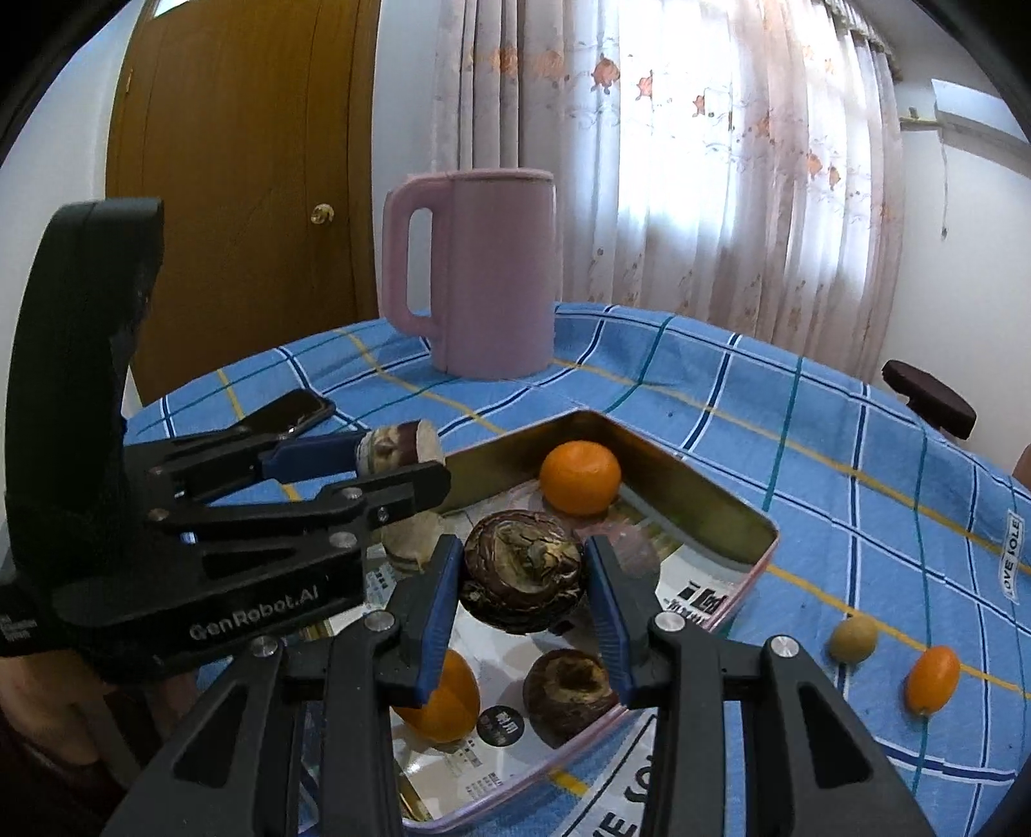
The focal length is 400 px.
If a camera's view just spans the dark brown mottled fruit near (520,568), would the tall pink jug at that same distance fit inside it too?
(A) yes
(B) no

(B)

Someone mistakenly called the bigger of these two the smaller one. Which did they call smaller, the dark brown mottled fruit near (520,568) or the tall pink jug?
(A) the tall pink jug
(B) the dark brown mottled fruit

(A)

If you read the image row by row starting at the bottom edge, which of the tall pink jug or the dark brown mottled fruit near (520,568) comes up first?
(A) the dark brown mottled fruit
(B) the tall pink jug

(A)

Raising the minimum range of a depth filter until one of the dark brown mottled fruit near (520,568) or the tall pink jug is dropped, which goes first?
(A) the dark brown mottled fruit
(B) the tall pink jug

(A)

